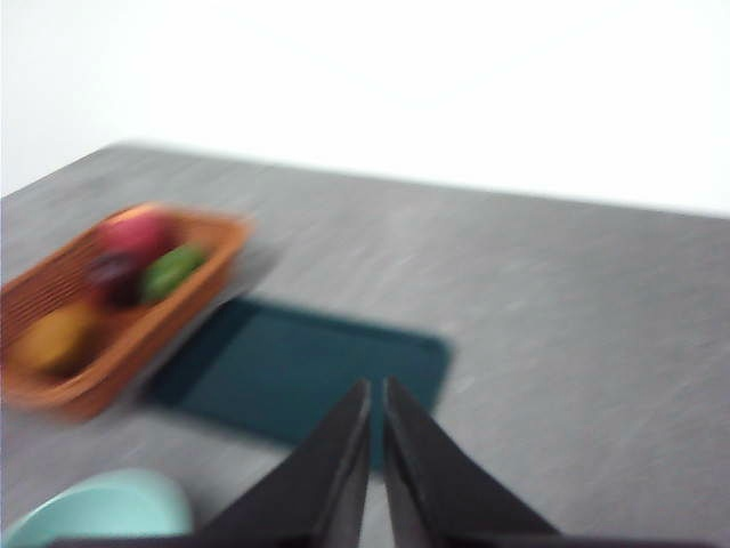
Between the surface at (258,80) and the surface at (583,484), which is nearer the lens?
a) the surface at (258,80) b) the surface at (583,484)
b

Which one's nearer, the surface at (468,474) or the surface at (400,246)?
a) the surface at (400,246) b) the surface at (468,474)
b

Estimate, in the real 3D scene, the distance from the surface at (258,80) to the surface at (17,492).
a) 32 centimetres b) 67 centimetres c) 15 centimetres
b

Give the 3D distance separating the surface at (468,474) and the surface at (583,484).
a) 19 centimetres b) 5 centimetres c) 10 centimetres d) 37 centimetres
d

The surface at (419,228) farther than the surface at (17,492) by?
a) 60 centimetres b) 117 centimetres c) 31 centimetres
c

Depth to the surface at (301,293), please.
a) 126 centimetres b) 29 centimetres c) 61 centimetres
c

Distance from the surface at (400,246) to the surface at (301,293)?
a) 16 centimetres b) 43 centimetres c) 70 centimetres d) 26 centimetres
a

